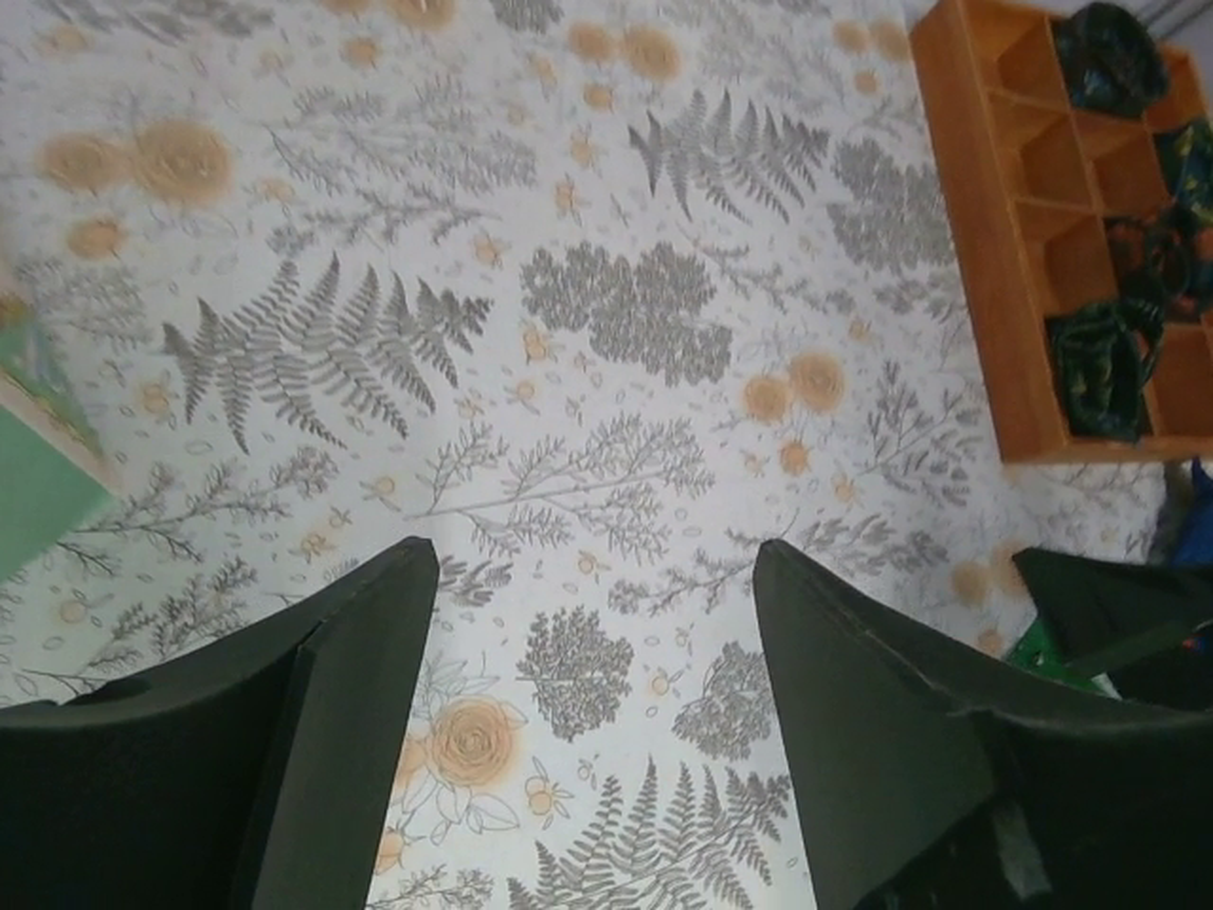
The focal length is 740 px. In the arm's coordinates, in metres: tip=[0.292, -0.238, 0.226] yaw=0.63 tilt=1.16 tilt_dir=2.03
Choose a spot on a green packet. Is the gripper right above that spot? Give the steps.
Green packet: pixel (57, 478)
Spot straight below the gripper: (432, 615)
Error right in the image ~ -0.145 m
Error up in the image ~ 0.044 m
Image right, in the arm's axes = (cos(yaw), sin(yaw)) = (cos(0.63), sin(0.63)) = (0.808, 0.589)
Image up, in the arm's axes = (-sin(yaw), cos(yaw)) = (-0.589, 0.808)
Move = error right * image right + error up * image up = -0.145 * (0.808, 0.589) + 0.044 * (-0.589, 0.808) = (-0.143, -0.050) m
New position = tip + move = (0.292, -0.238) + (-0.143, -0.050) = (0.149, -0.288) m
Distance to move = sqrt((-0.143)**2 + (-0.050)**2) = 0.151 m
Lined up (within 0.02 m)? 0.151 >= 0.02, so no
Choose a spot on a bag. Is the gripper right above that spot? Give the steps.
Bag: pixel (1105, 370)
Spot straight below the gripper: (432, 615)
Error right in the image ~ 0.391 m
Error up in the image ~ 0.151 m
Image right, in the arm's axes = (cos(yaw), sin(yaw)) = (cos(0.63), sin(0.63)) = (0.808, 0.589)
Image up, in the arm's axes = (-sin(yaw), cos(yaw)) = (-0.589, 0.808)
Move = error right * image right + error up * image up = 0.391 * (0.808, 0.589) + 0.151 * (-0.589, 0.808) = (0.227, 0.352) m
New position = tip + move = (0.292, -0.238) + (0.227, 0.352) = (0.519, 0.114) m
Distance to move = sqrt(0.227**2 + 0.352**2) = 0.419 m
Lined up (within 0.02 m)? 0.419 >= 0.02, so no
